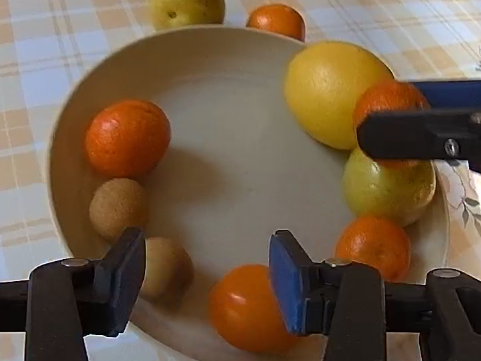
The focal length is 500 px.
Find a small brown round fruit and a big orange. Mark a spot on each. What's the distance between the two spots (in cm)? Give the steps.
Small brown round fruit: at (119, 205), depth ≈ 20.0 cm
Big orange: at (126, 138), depth ≈ 21.0 cm
Gap in the image plane ≈ 2.7 cm
Depth gap = 21.0 - 20.0 = 1.0 cm
Total distance = sqrt(gap in the image plane^2 + depth gap^2) = sqrt(2.7^2 + 1.0^2) = 2.9 cm
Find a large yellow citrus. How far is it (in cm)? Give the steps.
Location: (326, 78)
Edges: (307, 131), (354, 44)
Size in the image = sqrt((354 - 307)^2 + (131 - 44)^2) = 99 px
True size ≈ 5.2 cm
Distance from the camera = focal length * true size / size in the image = 500 * 5.2 / 99 = 26.3 cm
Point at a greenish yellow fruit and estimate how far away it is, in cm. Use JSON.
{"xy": [374, 190], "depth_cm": 22.1}
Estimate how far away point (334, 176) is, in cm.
25.7
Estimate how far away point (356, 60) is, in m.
0.245
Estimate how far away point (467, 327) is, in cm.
7.1
